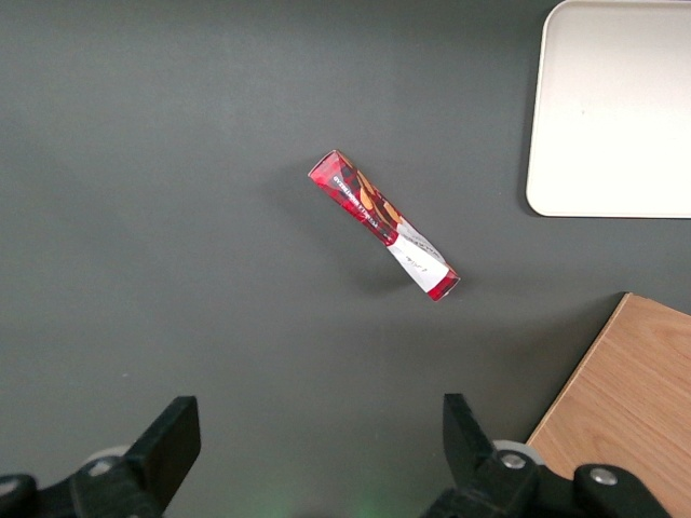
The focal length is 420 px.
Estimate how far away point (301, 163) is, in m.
0.56
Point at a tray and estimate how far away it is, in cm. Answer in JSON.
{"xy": [621, 108], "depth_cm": 54.2}
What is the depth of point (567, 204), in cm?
57.0
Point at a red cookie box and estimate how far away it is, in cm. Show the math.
Pixel: (383, 226)
Opposite edges: (320, 160), (450, 290)
Apparent span = sqrt((450 - 320)^2 + (290 - 160)^2) = 184 px
True span ≈ 21.1 cm
Depth = focal length * true span / apparent span = 420 * 21.1 / 184 = 48.2 cm
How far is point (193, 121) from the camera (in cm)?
54.1
